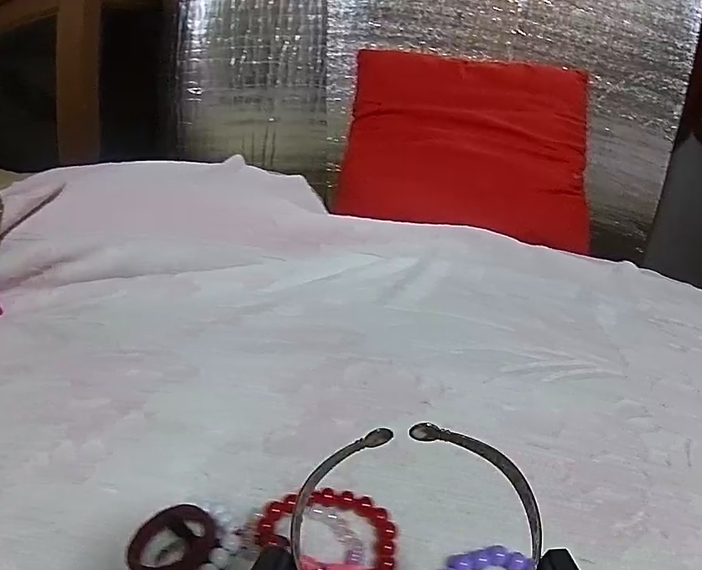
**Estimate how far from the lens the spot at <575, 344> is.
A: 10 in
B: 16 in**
B

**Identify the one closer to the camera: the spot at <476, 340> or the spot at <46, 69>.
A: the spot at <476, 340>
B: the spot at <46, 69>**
A

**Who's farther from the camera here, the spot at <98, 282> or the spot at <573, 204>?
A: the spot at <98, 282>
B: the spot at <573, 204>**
B

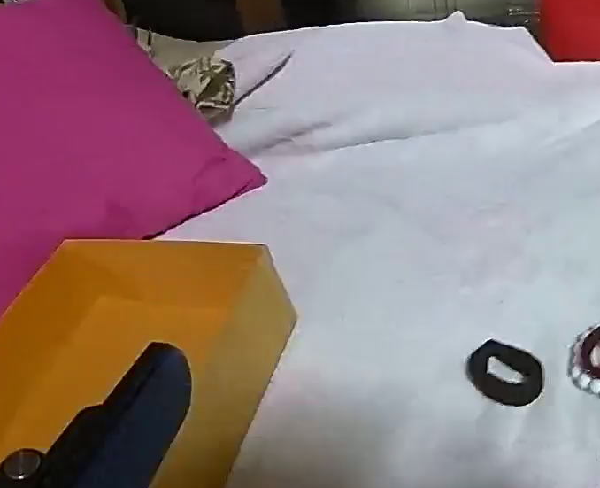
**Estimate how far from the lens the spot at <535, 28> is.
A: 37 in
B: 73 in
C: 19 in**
A

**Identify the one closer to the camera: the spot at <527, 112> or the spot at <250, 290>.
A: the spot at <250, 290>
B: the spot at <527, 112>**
A

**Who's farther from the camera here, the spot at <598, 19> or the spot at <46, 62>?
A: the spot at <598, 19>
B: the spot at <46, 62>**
A

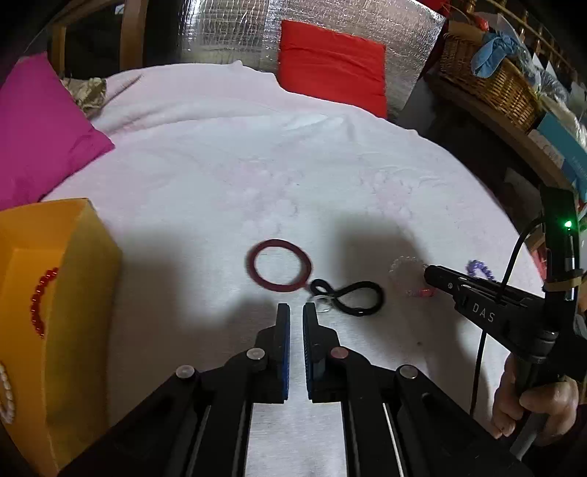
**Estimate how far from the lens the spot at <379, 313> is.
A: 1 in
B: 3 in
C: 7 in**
C

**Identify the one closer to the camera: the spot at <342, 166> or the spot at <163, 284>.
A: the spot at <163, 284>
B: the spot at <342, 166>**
A

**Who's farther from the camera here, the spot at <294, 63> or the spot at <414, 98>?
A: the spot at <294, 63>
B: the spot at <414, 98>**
B

